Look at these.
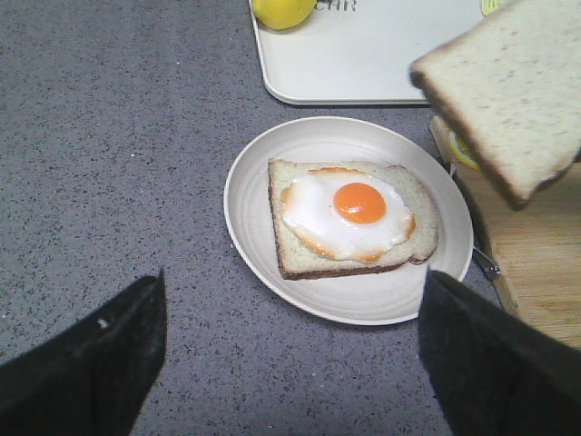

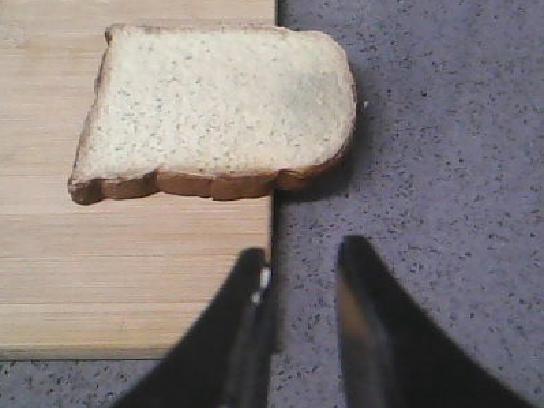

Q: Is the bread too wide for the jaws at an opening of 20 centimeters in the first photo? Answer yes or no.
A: No
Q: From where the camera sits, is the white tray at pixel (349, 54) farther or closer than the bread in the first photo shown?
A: farther
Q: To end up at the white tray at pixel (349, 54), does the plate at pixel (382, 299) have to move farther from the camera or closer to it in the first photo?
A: farther
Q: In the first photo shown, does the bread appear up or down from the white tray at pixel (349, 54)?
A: down
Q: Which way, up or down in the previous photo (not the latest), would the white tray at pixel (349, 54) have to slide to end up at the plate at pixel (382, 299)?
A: down
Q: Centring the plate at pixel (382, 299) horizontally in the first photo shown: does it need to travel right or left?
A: left
